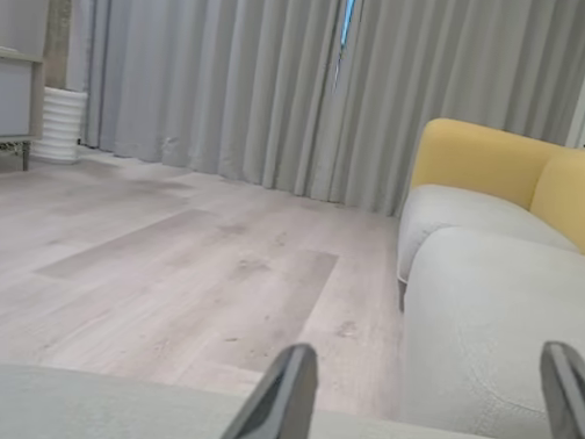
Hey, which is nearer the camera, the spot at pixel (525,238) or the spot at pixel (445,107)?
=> spot at pixel (525,238)
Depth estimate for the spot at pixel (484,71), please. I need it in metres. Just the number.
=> 3.51
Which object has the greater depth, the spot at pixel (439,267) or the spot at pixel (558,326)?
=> spot at pixel (439,267)
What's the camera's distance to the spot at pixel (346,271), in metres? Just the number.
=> 2.20
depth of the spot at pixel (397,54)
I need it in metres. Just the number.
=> 3.59
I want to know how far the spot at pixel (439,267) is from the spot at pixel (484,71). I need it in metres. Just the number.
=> 2.70
